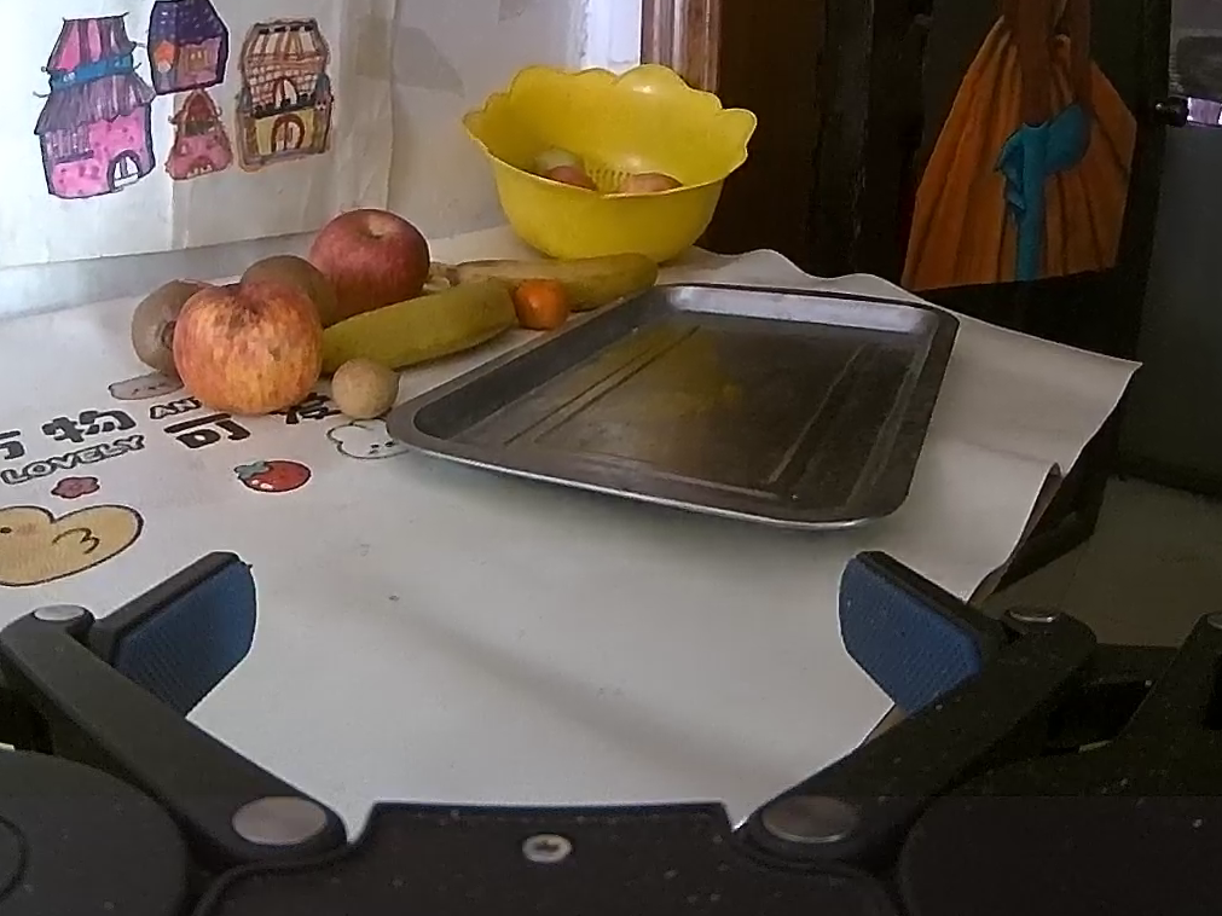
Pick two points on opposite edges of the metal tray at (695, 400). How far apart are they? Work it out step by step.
Real span ≈ 21.3 cm
Edge pixels: (445, 383), (931, 419)
Apparent span = sqrt((931 - 445)^2 + (419 - 383)^2) = 487 px
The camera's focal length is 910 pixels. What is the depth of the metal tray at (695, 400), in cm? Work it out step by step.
Distance from the camera = focal length * real span / apparent span = 910 * 21.3 / 487 = 39.8 cm
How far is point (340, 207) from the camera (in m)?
0.65
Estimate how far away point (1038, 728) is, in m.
0.07
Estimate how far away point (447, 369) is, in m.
0.46
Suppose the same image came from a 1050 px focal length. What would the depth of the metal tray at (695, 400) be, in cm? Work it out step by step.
Distance from the camera = focal length * real span / apparent span = 1050 * 21.3 / 487 = 45.9 cm
